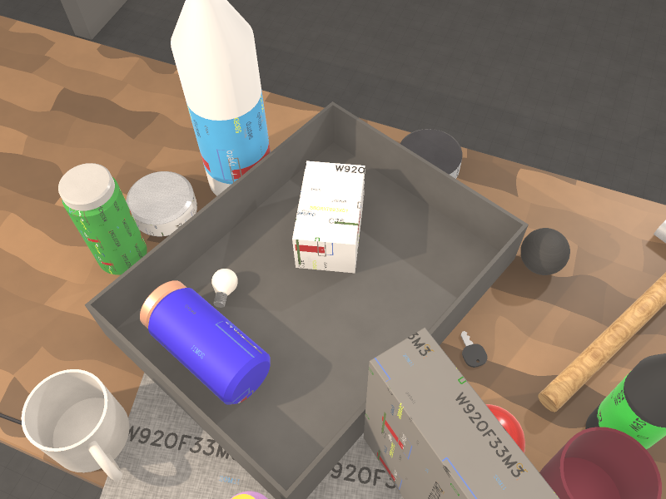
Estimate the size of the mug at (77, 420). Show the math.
True span ≈ 10.6 cm
Edges: (23, 409), (128, 431)
Span in pixels = √((128 − 23)² + (431 − 409)²) = 107 px
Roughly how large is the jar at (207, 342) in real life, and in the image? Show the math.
True span ≈ 15.5 cm
Edges: (151, 292), (257, 388)
Span in pixels = √((257 − 151)² + (388 − 292)²) = 143 px
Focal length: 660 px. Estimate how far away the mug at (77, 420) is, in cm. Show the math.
Distance = focal length × true span / span in pixels = 660 × 10.6 / 107 = 65.4 cm
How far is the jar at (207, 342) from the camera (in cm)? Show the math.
Distance = focal length × true span / span in pixels = 660 × 15.5 / 143 = 71.5 cm
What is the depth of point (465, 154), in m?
0.913
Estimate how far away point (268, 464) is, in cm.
68.4
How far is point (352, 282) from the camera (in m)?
0.801
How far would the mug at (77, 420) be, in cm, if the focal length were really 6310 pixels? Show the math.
Distance = focal length × true span / span in pixels = 6310 × 10.6 / 107 = 625.1 cm
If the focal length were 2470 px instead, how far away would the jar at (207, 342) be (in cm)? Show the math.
Distance = focal length × true span / span in pixels = 2470 × 15.5 / 143 = 267.7 cm
